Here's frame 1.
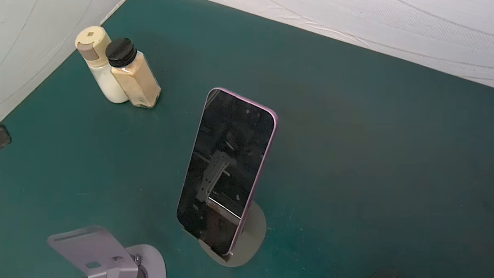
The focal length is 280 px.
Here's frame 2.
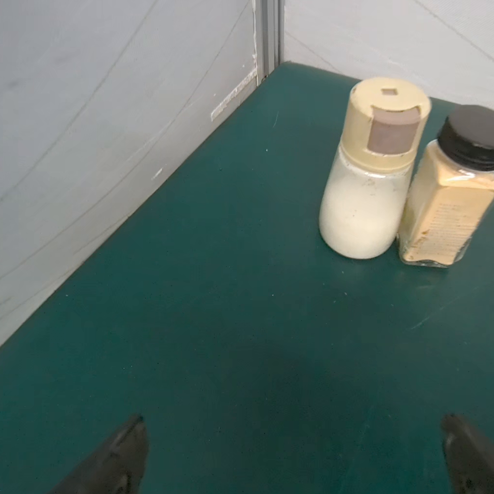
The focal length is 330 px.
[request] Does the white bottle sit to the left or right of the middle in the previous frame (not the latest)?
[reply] left
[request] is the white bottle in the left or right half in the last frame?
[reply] right
